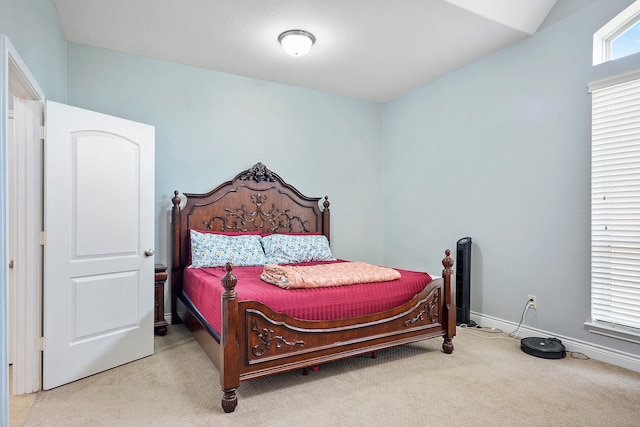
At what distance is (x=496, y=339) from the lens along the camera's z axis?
331 cm

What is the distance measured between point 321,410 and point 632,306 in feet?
7.79

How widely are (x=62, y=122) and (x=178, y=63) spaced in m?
1.69

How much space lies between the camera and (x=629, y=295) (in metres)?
2.68

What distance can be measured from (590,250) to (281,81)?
11.6ft

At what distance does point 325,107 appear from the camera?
479 centimetres

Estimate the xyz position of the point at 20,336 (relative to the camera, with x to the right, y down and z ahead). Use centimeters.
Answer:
(-189, 78, 231)

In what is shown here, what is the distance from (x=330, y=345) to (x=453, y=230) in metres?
2.29

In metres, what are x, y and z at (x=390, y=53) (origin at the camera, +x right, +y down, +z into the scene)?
(0.71, -1.61, 3.68)

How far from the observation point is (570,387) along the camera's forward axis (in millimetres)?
2373

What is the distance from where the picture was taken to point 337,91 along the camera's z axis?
4.77m

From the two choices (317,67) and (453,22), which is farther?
(317,67)

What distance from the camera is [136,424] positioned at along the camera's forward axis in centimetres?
196

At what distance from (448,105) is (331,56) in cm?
146

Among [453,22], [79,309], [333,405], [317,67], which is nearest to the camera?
[333,405]

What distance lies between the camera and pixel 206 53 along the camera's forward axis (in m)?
3.65

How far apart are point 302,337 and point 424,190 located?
2772mm

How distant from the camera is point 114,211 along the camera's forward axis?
9.17 feet

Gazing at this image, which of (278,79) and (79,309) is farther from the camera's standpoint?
(278,79)

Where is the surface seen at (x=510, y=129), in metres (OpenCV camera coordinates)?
(1.83, -0.81, 3.53)

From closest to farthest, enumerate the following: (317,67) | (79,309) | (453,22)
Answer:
(79,309), (453,22), (317,67)

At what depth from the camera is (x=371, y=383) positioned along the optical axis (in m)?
2.44

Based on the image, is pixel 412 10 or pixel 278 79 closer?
pixel 412 10
